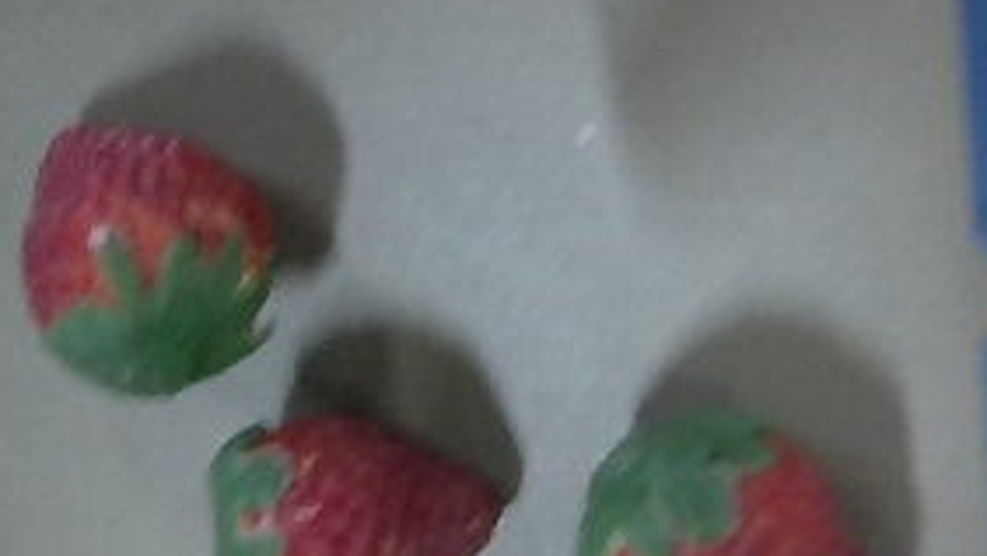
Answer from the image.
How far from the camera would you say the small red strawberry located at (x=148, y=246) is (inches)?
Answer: 7.5 in
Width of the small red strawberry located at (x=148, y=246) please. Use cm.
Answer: 3.0 cm
